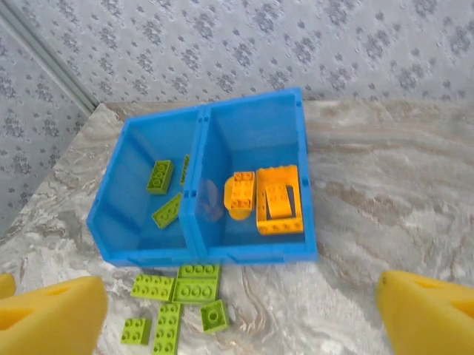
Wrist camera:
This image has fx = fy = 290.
Query: Q: lateral offset of the blue bin seen at (250, 133) from the end effector's fingertips.
Result: Something like 2.3 centimeters to the right.
Query: To aim the TCP right at the lime green brick seen at (135, 334), is that up or down in the image?
Result: Down.
Query: how far do the fingers have to go forward to get to the lime green brick seen at (135, 334)
Result: It's 18.7 centimeters.
Query: I'm aiming for the lime green brick seen at (135, 334): left or right from here?
Result: Left, as far as I can tell.
